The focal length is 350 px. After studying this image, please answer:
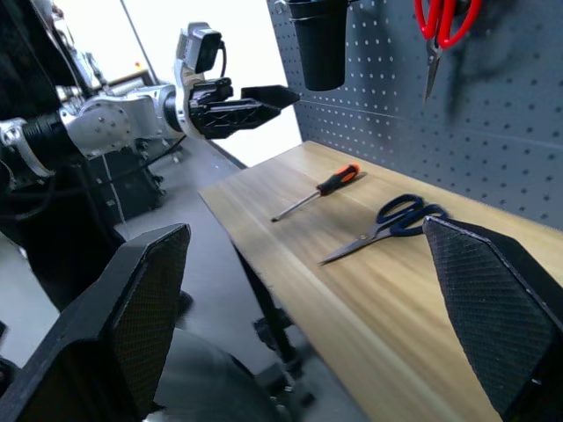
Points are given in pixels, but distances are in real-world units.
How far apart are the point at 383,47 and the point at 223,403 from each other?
1.729ft

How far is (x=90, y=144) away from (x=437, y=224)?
39.7cm

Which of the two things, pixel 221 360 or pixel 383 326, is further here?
pixel 221 360

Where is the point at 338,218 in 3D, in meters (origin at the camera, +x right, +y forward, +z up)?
(0.092, 0.527, -0.012)

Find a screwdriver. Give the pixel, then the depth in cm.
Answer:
(316, 192), 59.7 cm

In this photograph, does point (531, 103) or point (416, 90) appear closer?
point (531, 103)

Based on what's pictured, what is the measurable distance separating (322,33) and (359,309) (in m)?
0.35

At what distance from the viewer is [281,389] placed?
3.073ft

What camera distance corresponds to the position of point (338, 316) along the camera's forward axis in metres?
0.37

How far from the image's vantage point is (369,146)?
62.5cm

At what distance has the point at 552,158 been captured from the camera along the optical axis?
346 mm

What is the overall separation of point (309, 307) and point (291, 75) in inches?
21.46

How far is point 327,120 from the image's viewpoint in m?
0.72

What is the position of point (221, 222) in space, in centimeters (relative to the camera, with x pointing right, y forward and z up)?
(-10.2, 62.9, -2.2)

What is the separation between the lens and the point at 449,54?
38.8 centimetres

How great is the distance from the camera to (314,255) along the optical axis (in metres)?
0.47

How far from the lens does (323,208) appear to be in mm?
562

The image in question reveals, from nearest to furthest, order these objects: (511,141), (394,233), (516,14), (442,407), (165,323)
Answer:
(165,323)
(442,407)
(516,14)
(511,141)
(394,233)
